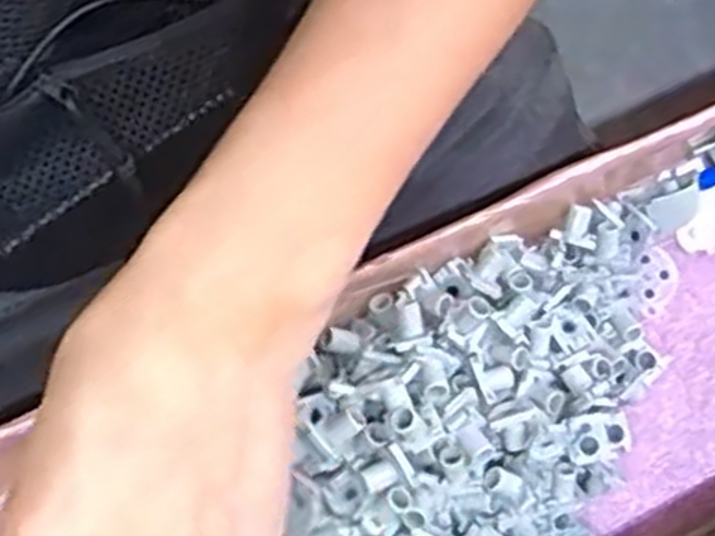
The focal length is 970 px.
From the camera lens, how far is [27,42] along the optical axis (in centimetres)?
37.2

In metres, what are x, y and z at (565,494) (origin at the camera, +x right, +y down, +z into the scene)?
(0.084, 0.092, 0.384)

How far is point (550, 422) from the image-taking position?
37.1 centimetres

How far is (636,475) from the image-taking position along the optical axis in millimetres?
411

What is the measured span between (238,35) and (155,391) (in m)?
0.195

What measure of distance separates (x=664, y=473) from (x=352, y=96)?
230mm

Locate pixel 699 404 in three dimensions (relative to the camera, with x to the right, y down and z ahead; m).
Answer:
(0.151, 0.060, 0.416)

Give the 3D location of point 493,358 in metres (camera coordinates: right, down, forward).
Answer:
(0.055, 0.036, 0.387)

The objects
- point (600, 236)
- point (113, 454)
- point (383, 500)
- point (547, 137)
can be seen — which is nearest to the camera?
point (113, 454)

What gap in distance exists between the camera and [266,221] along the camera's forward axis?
0.286m

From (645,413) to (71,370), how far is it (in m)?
0.243

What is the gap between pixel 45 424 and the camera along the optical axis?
0.295 meters

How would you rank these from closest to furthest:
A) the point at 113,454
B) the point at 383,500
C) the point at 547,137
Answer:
the point at 113,454, the point at 383,500, the point at 547,137

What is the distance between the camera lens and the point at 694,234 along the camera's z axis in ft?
1.404

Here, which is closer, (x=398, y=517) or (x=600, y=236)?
(x=398, y=517)

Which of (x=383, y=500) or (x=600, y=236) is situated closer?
(x=383, y=500)

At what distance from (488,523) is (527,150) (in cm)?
20.7

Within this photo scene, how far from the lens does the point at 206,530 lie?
0.294 meters

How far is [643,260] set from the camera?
42.0 centimetres

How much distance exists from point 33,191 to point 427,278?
0.532 ft

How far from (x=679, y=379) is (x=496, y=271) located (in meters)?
0.101

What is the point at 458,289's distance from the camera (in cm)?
38.7

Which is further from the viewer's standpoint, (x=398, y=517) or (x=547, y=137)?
(x=547, y=137)
